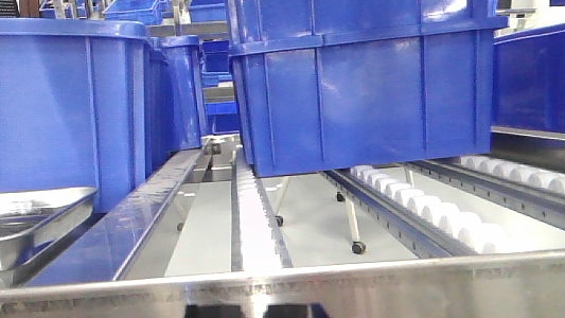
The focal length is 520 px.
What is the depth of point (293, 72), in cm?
67.1
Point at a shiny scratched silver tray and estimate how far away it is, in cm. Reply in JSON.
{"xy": [30, 214], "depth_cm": 44.8}
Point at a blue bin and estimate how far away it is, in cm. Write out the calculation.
Location: (20, 104)
Opposite edges: (26, 189), (28, 19)
Size in the image = √((28 - 26)² + (189 - 19)²) = 170 px
Actual size ≈ 14.8 cm
Depth = focal length · actual size / size in the image = 520 · 14.8 / 170 = 45.3 cm
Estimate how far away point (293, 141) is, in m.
0.693
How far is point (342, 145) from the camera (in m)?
0.711
